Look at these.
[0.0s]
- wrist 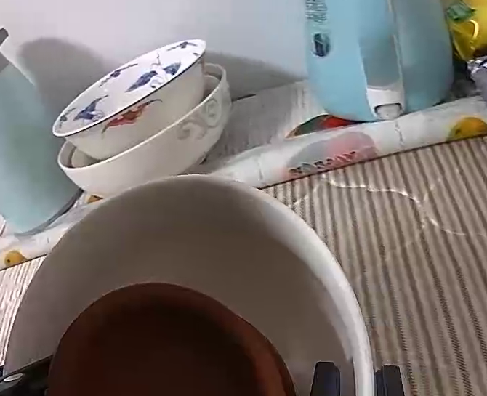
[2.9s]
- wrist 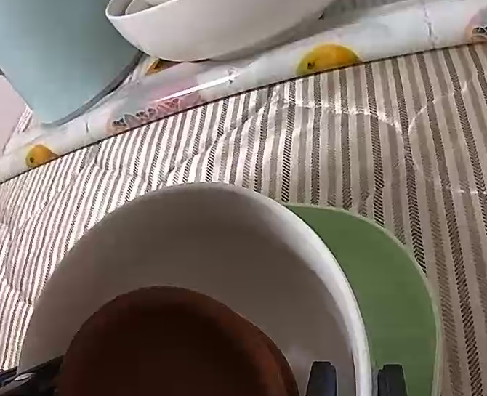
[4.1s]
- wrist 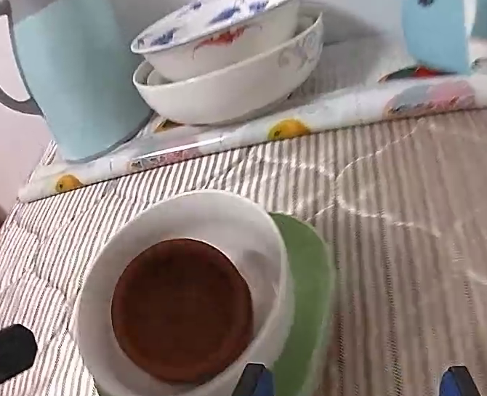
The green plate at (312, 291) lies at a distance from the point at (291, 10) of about 0.276 meters.
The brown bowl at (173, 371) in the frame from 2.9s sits 0.126 meters from the camera.
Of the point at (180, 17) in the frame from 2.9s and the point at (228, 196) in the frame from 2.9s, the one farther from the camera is the point at (180, 17) in the frame from 2.9s.
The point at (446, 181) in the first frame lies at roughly 0.335 meters from the camera.
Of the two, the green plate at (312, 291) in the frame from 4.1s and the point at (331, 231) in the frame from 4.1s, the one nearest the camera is the green plate at (312, 291) in the frame from 4.1s.
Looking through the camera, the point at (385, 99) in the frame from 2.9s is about 0.237 meters away.
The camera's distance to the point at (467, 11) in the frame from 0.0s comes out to 0.392 meters.
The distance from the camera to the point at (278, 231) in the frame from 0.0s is 0.125 meters.
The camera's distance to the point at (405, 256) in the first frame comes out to 0.299 meters.
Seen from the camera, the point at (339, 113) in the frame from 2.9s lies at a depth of 0.247 meters.
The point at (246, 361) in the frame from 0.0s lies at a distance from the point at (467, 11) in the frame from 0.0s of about 0.428 meters.
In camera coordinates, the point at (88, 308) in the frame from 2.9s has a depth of 0.153 meters.
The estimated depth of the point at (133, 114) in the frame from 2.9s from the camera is 0.315 meters.
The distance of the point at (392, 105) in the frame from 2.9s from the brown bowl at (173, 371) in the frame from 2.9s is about 0.180 meters.
